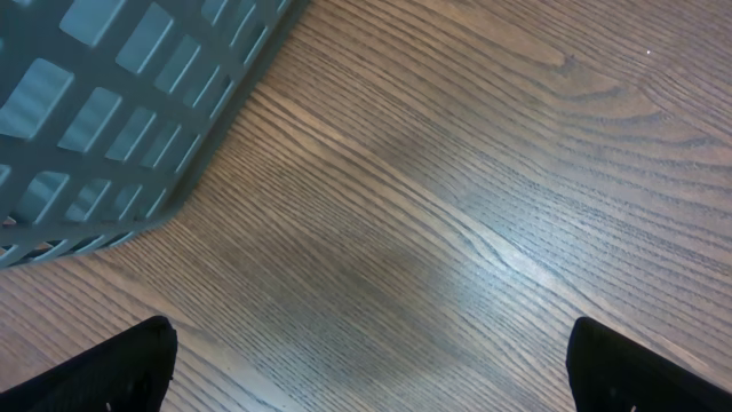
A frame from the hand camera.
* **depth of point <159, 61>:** 14.9 centimeters
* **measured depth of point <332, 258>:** 24.7 centimeters
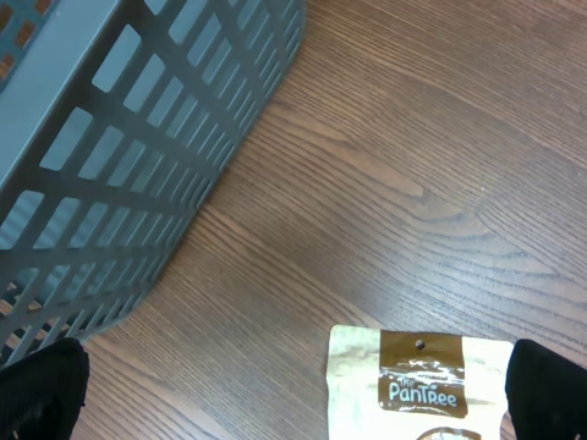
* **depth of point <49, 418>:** 8.2 centimeters
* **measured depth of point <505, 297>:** 34.7 centimeters
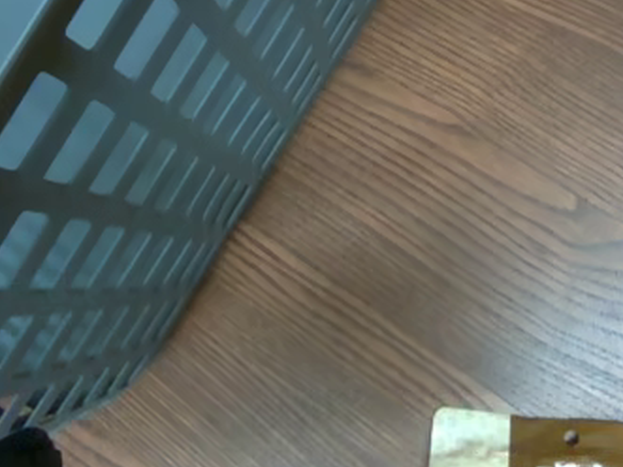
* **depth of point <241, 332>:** 38.6 centimeters
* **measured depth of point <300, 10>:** 27.0 centimeters
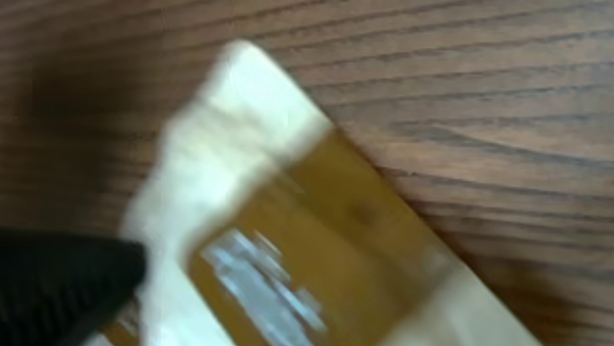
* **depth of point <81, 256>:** 22.5 centimeters
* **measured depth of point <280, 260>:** 22.3 centimeters
